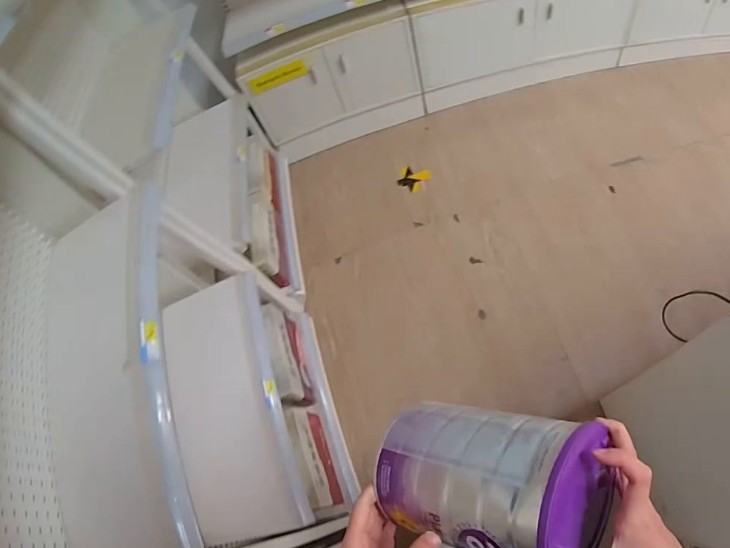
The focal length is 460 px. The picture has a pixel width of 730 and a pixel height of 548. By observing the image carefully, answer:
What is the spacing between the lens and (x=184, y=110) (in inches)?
54.33

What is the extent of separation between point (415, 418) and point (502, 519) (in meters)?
0.128

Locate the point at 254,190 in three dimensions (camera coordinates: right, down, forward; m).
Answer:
(-0.357, -0.258, 1.391)

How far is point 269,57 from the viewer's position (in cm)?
141.4

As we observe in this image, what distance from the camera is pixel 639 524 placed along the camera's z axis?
0.233 metres

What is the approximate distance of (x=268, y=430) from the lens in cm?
91.7

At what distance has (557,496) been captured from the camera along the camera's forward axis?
247mm

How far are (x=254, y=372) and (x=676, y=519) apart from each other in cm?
111.9

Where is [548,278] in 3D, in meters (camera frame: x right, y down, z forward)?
(0.598, 0.011, 1.409)

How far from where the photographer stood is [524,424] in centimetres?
30.4

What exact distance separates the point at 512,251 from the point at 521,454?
127.6 centimetres

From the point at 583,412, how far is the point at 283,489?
0.910 m

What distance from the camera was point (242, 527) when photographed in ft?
2.779

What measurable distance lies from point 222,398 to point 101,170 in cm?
53.3

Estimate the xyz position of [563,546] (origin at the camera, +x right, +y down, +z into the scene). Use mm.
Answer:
(124, 188, 249)

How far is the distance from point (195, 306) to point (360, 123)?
1.046 meters

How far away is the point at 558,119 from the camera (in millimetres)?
1702

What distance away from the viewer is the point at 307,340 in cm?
134.2
